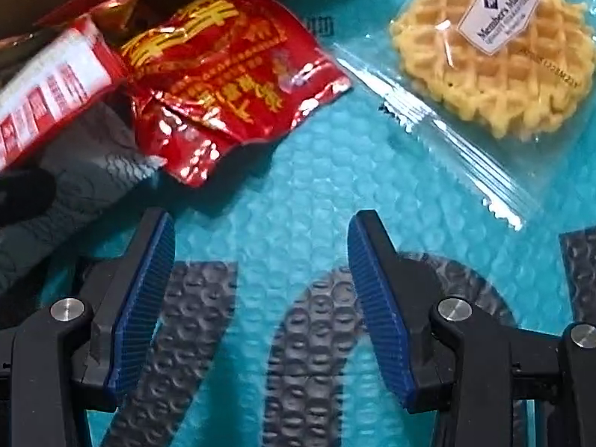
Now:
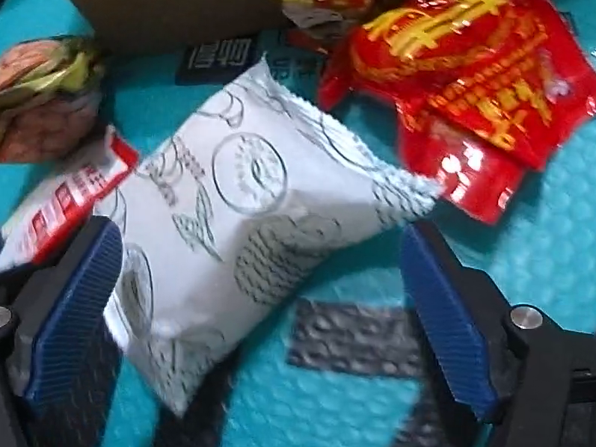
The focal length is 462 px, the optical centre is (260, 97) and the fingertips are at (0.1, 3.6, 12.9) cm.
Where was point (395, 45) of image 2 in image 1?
[134, 57]
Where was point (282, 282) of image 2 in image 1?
[59, 228]
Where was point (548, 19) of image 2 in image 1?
[287, 24]
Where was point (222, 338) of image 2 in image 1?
[10, 259]
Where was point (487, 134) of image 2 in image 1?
[203, 120]
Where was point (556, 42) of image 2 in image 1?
[294, 42]
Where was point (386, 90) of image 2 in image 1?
[129, 91]
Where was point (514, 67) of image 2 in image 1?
[239, 65]
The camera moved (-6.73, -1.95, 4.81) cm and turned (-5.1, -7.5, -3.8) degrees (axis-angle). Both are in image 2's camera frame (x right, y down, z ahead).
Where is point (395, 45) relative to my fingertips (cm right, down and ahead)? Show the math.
Match in image 1: (134, 57)
Lens distortion: small
Corrected for the turn = (134, 57) rotated by (5.1, 7.5, 3.8) degrees = (200, 11)
Disparity in x = 200 - 395 = -195 px
Pixels from centre = 200 - 260 = -60 px
Depth = (focal length * move right - pixels from centre * move ahead) / disparity = (462 * (-6.73) - (-60) * 4.81) / (-195) = (-3109.26 - (-288.6)) / (-195) = -2820.66 / (-195) = 14.5 cm
Right of the camera: about 4.4 cm
Down from the camera: about -1.7 cm
Offset = (right, down, depth) - fingertips = (4.4, -1.7, 14.5) - (0.1, 3.6, 12.9) = (4.3, -5.3, 1.6) cm
Between the fingers? no
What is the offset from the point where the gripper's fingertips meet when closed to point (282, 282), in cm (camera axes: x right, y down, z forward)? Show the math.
Match in image 1: (59, 228)
Lens distortion: too large to triangulate
Estimated depth: about 12.6 cm
Right of the camera: about 0.6 cm
Down from the camera: about 5.3 cm
Offset = (right, down, depth) - fingertips = (0.6, 5.3, 12.6) - (0.1, 3.6, 12.9) = (0.5, 1.7, -0.3) cm
Between the fingers? maybe
